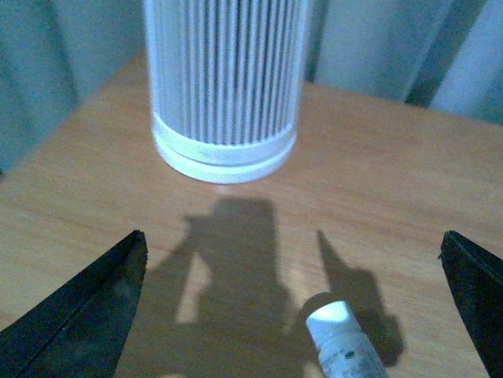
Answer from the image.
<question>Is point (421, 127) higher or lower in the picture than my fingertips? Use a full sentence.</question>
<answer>In the picture, point (421, 127) appears higher than the fingertips.</answer>
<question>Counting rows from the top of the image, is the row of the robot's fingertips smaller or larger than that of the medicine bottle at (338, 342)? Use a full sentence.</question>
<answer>The row number is smaller for the robot's fingertips.</answer>
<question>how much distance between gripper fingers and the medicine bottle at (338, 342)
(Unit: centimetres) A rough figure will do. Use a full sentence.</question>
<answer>The distance separating the medicine bottle at (338, 342) from the fingertips is 10 centimetres.</answer>
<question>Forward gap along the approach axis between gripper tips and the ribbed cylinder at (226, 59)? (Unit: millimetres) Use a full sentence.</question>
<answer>The fingertips would draw level with the ribbed cylinder at (226, 59) after a forward move of 143 millimetres.</answer>
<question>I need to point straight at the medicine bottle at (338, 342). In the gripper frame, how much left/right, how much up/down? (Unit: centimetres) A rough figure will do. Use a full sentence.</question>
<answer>To center the medicine bottle at (338, 342) on the tool axis, the gripper moves 3 centimetres to the right and 9 centimetres down.</answer>
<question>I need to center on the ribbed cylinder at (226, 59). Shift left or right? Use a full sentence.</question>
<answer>Compared with the jaws, the ribbed cylinder at (226, 59) is off to the left.</answer>
